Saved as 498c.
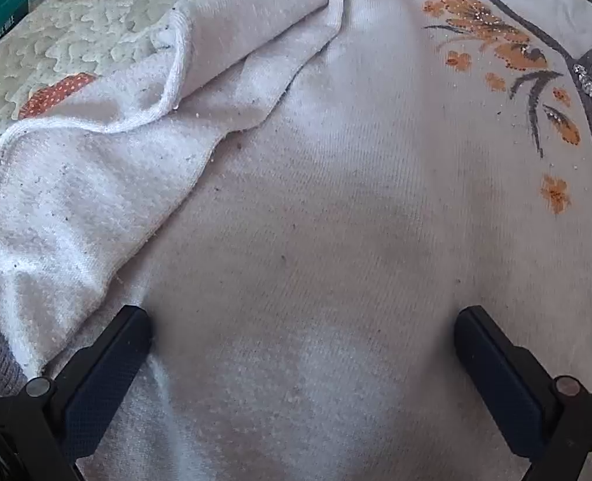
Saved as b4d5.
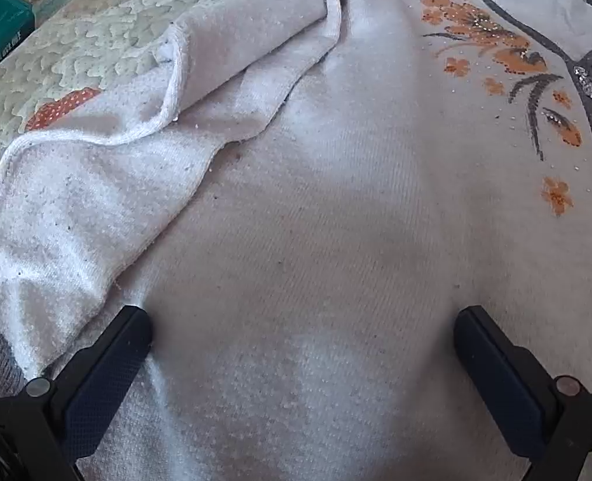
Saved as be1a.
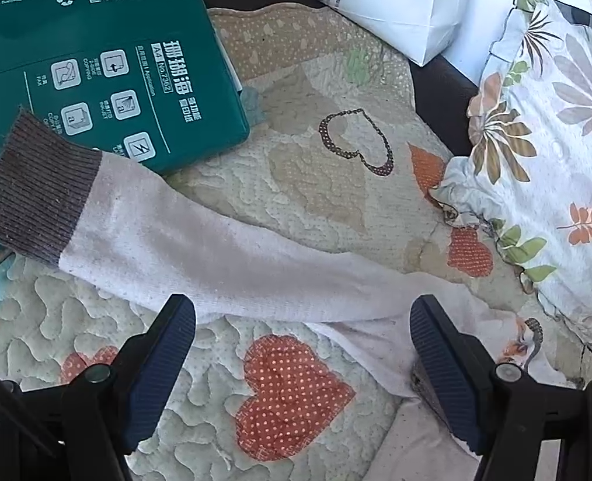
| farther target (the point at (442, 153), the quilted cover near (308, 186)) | the point at (442, 153) |
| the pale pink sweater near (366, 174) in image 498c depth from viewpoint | 13.3 centimeters |
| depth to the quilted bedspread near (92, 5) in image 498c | 21.8 centimeters |
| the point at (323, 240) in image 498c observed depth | 12.1 centimeters |
